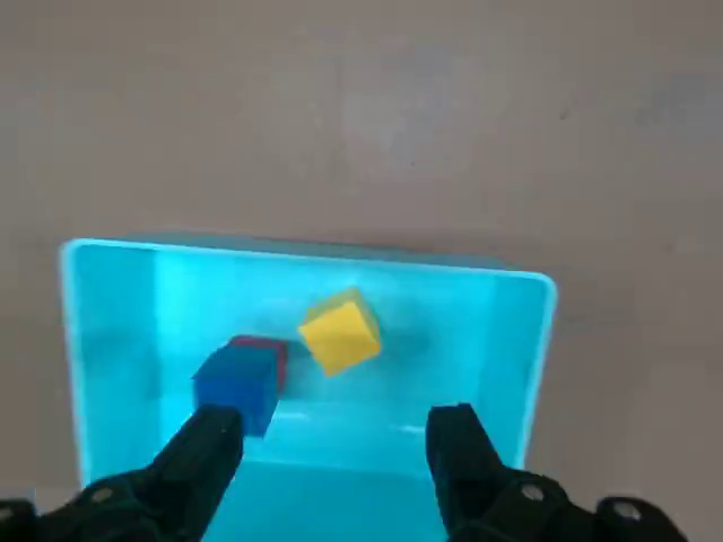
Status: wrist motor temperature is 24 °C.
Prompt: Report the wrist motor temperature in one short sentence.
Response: The wrist motor temperature is 24 °C.

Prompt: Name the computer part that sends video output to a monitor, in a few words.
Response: The graphics card

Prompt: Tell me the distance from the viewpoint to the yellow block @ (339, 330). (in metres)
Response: 0.34 meters.

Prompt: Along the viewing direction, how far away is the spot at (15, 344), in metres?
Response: 0.40 meters.

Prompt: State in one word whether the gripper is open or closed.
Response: Open

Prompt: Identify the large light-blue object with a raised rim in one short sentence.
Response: It is an open plastic bin.

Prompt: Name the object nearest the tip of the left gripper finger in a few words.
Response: A blue block

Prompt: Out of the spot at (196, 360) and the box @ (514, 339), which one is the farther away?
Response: The spot at (196, 360).

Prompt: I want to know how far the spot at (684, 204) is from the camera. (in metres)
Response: 0.36 meters.

